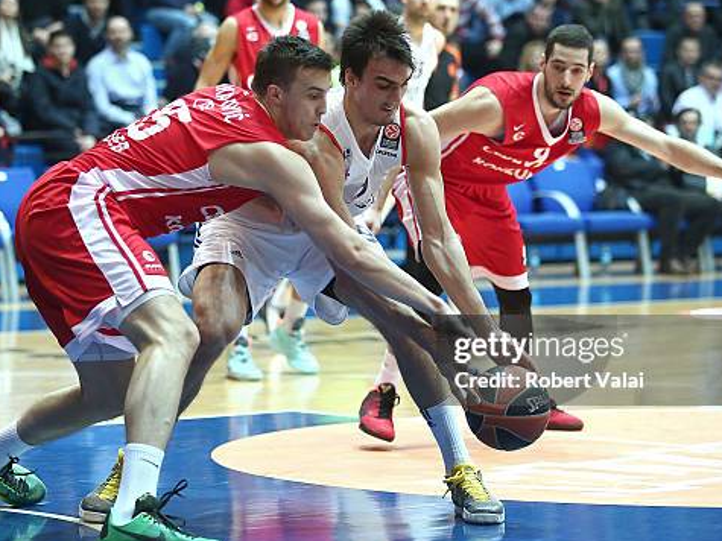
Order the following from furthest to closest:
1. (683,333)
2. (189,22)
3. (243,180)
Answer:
(189,22)
(683,333)
(243,180)

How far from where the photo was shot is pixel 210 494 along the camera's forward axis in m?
6.33

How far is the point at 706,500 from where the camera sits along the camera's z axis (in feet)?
20.0

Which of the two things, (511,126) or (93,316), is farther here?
(511,126)

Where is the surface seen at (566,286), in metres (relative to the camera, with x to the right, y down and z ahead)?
(1.88, 0.15, 16.03)

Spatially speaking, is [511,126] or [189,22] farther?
[189,22]

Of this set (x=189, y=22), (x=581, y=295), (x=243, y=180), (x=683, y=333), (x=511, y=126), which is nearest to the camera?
(x=243, y=180)

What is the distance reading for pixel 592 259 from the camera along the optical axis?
18.6 m

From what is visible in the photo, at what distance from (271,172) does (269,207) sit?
0.79 m

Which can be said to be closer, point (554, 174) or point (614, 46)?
point (554, 174)

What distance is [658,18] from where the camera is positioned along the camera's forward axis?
22.0m

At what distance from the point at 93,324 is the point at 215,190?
1.97 ft

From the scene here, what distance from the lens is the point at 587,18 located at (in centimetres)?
1985

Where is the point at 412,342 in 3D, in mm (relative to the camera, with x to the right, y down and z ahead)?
(180, 251, 6061)

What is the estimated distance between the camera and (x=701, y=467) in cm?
686

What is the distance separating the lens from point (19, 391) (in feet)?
30.5

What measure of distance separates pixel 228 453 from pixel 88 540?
6.01 ft

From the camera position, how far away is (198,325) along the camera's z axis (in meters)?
5.95

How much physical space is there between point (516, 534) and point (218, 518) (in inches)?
40.1

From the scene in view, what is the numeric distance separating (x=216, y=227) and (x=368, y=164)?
23.5 inches

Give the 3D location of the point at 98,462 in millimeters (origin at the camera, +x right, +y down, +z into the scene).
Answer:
(-1061, 776, 7035)

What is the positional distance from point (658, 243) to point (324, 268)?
502 inches

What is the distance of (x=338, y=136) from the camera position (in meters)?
6.29
